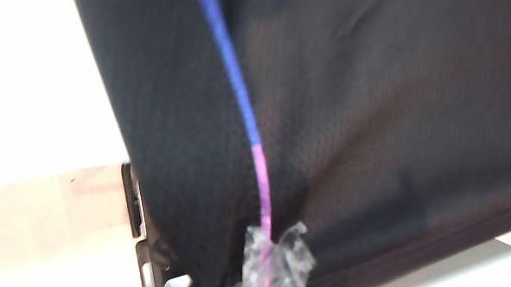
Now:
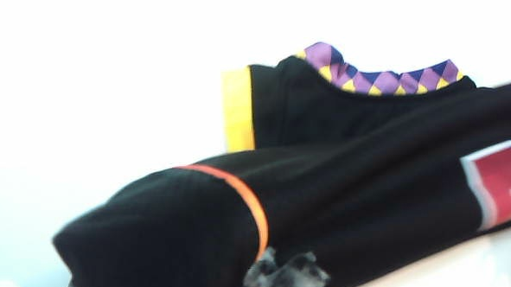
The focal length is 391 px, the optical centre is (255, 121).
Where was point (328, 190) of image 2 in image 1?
out of view
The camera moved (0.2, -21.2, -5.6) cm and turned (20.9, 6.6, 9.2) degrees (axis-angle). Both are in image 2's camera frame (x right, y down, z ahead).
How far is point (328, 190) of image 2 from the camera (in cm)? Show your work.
Match in image 1: out of view, so can't triangulate
Estimated depth ≈ 23.4 cm
